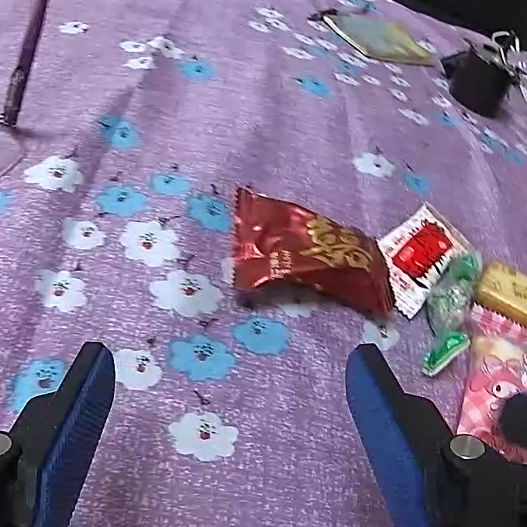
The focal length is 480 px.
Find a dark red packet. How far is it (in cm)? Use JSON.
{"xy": [290, 242], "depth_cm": 19.3}
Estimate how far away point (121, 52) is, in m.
0.297
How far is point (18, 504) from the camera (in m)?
0.060
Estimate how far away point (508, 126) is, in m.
0.414
